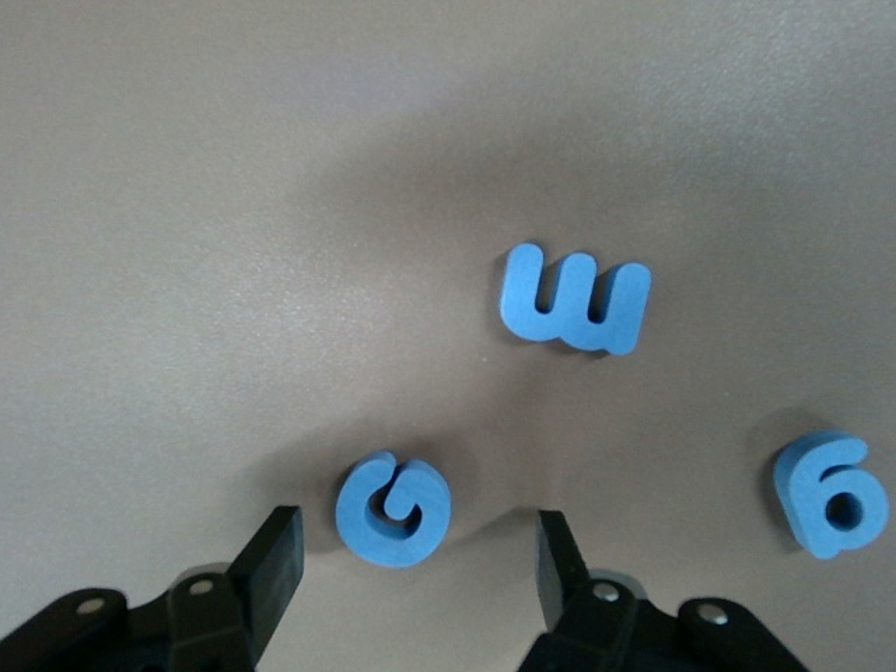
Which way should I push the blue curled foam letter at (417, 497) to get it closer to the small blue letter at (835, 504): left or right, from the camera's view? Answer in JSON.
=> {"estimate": "right"}
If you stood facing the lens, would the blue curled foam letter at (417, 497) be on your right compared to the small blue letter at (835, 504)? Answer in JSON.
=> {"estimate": "yes"}
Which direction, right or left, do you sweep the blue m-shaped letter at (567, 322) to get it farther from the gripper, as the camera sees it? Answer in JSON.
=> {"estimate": "right"}
